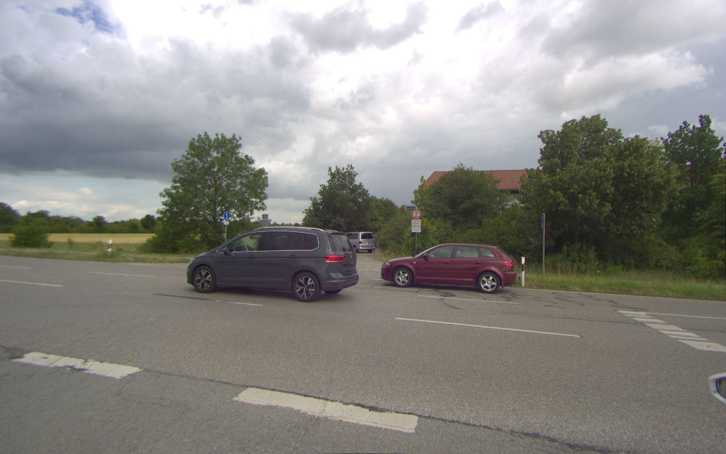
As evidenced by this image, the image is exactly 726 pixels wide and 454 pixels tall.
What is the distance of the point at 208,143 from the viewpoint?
26327 mm

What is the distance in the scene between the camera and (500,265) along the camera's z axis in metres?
10.8

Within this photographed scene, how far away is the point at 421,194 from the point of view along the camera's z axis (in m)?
34.4

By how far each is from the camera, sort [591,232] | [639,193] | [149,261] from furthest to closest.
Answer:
[591,232]
[639,193]
[149,261]

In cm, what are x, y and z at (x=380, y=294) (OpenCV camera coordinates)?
(39, 160, 960)

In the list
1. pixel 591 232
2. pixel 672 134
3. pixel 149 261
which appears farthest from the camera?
pixel 672 134

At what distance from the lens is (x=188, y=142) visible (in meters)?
27.4

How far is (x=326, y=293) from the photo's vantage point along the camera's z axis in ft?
31.3

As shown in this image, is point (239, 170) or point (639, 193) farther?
point (239, 170)

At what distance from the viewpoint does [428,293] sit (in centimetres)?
976

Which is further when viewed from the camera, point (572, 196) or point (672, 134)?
point (672, 134)

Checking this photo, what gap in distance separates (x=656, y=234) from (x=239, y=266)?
2765 cm

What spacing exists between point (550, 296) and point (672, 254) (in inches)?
601

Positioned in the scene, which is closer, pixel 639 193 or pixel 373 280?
pixel 373 280

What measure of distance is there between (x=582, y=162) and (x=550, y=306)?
13.3m

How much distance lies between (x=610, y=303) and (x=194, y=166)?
2586 centimetres

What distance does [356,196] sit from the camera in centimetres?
4171

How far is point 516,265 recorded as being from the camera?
1069 centimetres

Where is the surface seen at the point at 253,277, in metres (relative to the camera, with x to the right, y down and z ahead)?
(-2.66, 1.07, 8.78)

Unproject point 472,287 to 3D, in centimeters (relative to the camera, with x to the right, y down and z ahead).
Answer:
(325, 169, 1138)

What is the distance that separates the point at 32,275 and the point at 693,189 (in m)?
32.6

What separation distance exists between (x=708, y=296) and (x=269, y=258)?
42.6ft

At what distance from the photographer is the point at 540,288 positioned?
1177 centimetres
